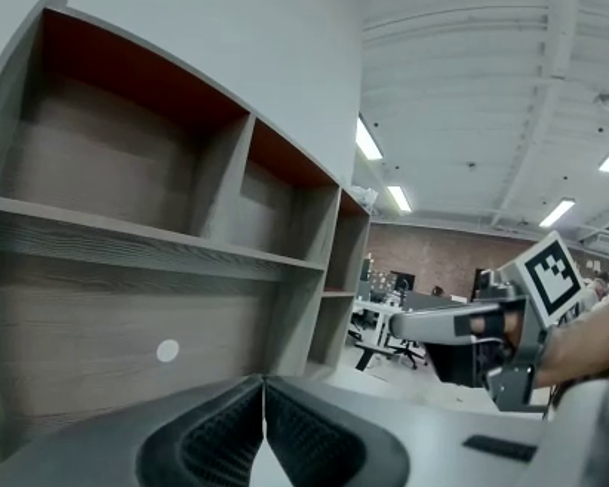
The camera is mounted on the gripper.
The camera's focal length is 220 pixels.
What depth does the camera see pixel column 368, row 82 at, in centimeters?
207.4 centimeters
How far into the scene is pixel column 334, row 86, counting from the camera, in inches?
31.5 inches
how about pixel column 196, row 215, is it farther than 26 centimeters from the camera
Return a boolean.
true
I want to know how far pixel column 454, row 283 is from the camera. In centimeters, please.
458.7 centimeters
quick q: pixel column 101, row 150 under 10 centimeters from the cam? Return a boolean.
false
